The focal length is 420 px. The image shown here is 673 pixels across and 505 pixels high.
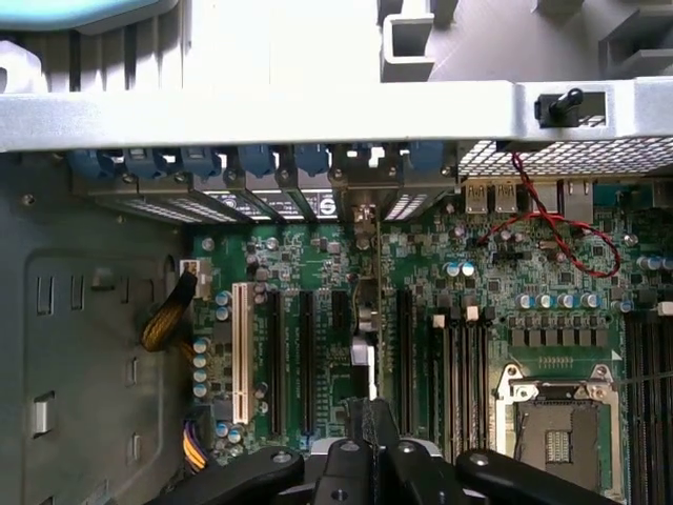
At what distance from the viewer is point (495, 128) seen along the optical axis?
0.377 feet

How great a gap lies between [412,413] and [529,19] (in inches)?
10.91

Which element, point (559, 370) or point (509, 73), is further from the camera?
point (509, 73)

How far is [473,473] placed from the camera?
87 millimetres

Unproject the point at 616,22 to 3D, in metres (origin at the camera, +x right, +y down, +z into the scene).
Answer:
(0.193, -0.161, 0.281)

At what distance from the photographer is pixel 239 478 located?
85 millimetres

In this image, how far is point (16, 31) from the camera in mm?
292

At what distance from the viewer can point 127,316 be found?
206mm

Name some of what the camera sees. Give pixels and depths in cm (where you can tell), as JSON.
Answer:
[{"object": "CPU socket", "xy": [557, 422], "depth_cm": 25.7}, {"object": "gpu", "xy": [362, 306]}]

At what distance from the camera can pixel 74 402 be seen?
163 mm

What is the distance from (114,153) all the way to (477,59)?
24.3 cm

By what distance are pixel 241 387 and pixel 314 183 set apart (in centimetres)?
15.0

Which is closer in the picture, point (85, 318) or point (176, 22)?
point (85, 318)

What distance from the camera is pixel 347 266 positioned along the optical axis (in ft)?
0.877

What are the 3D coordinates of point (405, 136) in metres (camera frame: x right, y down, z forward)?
(0.019, -0.034, 0.116)

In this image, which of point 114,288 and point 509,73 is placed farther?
point 509,73

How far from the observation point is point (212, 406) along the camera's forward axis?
0.867ft

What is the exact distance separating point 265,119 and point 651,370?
0.921 ft
